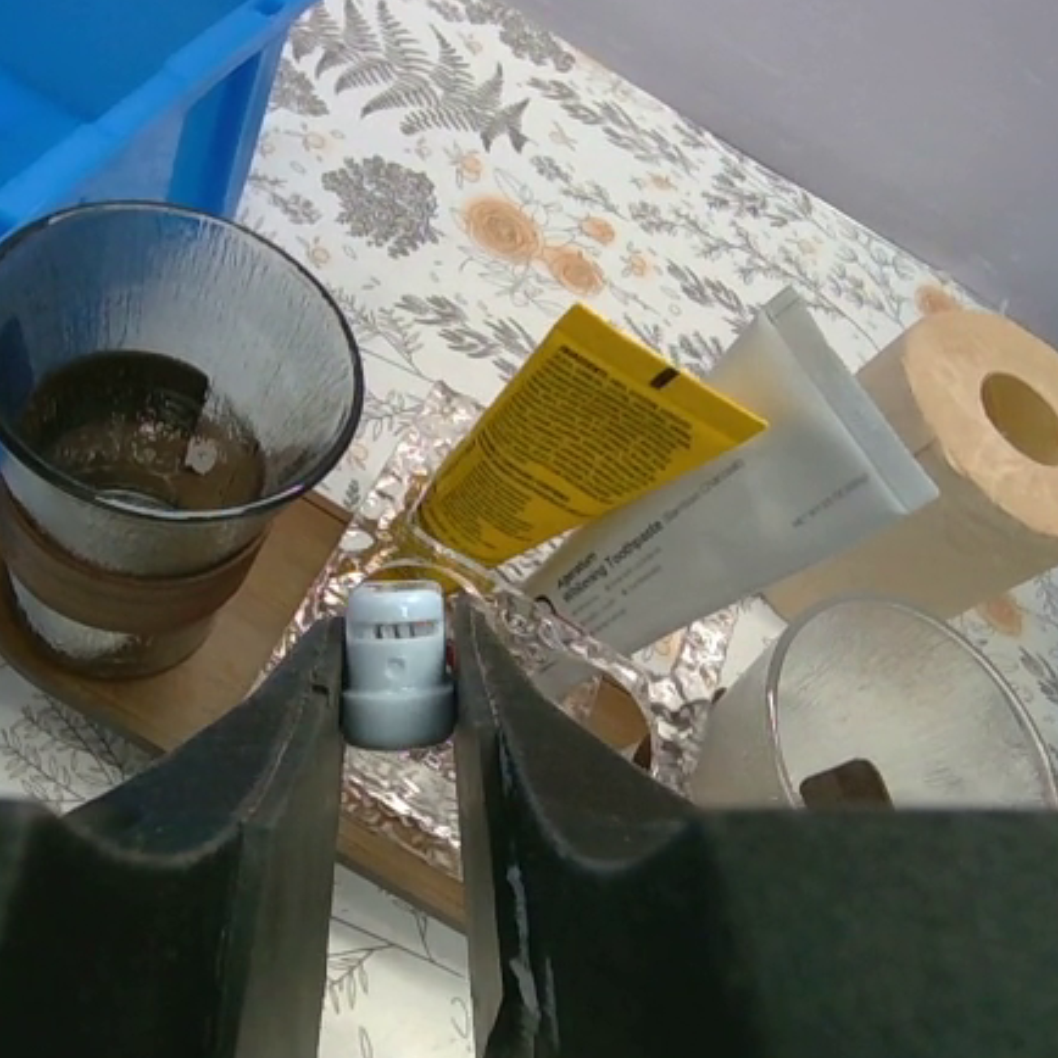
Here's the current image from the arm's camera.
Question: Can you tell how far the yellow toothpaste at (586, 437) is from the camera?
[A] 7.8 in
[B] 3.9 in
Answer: [A] 7.8 in

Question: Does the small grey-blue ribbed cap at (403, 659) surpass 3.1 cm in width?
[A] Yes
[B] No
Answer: [B] No

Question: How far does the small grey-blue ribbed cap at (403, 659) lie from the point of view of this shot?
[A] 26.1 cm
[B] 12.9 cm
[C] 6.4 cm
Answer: [B] 12.9 cm

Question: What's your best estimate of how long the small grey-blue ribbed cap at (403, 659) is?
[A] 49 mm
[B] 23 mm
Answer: [B] 23 mm

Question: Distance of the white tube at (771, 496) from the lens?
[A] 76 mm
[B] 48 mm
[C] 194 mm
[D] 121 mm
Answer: [C] 194 mm

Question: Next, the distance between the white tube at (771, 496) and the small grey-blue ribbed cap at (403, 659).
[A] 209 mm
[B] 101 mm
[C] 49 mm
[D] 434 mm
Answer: [B] 101 mm

